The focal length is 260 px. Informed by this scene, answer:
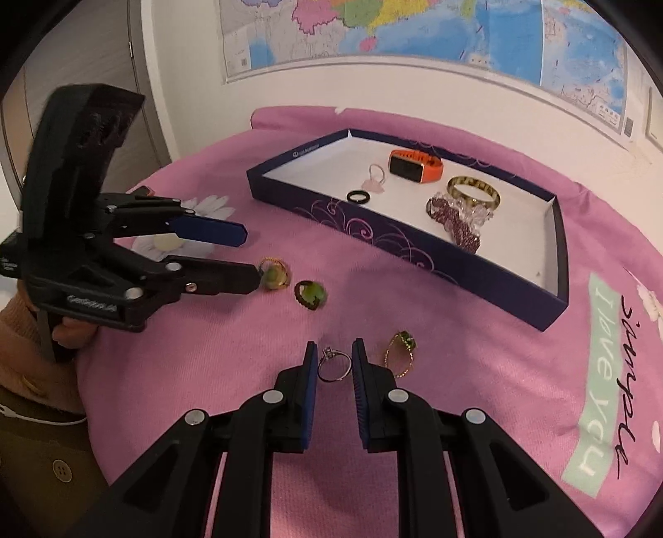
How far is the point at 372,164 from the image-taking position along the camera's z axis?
0.942 feet

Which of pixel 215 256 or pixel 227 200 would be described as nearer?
pixel 215 256

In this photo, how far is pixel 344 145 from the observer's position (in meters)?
0.325

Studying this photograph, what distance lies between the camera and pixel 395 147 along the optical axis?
297 mm

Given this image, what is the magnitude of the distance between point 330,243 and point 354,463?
0.504 ft

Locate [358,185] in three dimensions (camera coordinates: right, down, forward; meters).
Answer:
(0.027, -0.107, 0.253)

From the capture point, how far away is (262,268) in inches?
7.08

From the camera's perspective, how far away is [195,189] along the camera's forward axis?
0.294 meters

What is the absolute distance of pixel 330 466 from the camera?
96mm

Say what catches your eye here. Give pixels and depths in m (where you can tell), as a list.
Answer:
- green stone (401, 353): 0.133 m
- thin silver ring (334, 365)
- pink cloth (249, 356): 0.137 m

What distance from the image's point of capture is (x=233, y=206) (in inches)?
9.80

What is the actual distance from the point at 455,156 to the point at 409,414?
0.984ft

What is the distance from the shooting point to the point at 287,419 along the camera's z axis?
0.069 meters

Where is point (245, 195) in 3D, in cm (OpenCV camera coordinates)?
(-9.8, -10.2, 26.2)

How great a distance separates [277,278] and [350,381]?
8.2 cm

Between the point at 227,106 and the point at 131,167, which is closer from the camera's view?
the point at 227,106

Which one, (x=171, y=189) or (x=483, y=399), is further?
(x=171, y=189)

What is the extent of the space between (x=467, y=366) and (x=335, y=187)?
0.211m
